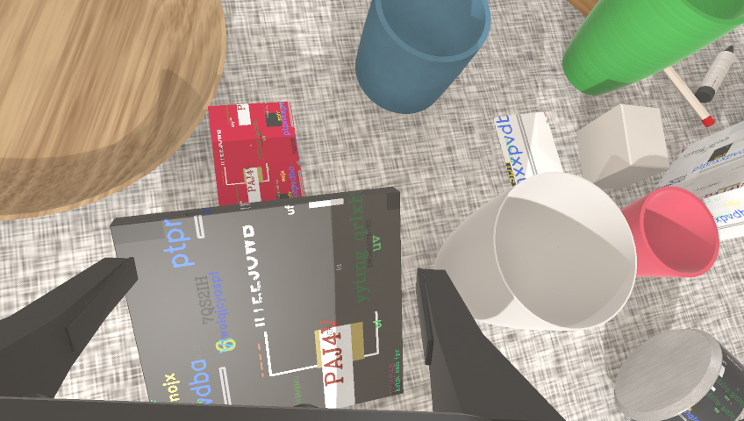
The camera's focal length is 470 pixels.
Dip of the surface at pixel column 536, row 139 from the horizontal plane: 0°
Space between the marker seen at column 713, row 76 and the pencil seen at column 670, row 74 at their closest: 0.4 centimeters
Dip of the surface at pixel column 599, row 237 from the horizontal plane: 89°
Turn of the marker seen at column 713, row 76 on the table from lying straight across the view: 52°
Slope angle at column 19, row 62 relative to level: 0°
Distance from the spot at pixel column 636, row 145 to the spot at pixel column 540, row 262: 13.0 centimeters
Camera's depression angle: 71°
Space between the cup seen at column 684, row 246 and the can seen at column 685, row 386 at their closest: 4.2 centimeters
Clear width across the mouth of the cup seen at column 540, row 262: 8.4 centimeters
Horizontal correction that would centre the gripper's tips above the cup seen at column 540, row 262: 15.6 centimeters
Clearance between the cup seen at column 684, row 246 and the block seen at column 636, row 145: 2.4 centimeters
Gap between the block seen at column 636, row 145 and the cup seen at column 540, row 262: 10.3 centimeters
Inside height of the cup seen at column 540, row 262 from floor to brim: 13.0 centimeters
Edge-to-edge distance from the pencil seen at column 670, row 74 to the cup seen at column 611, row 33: 4.8 centimeters
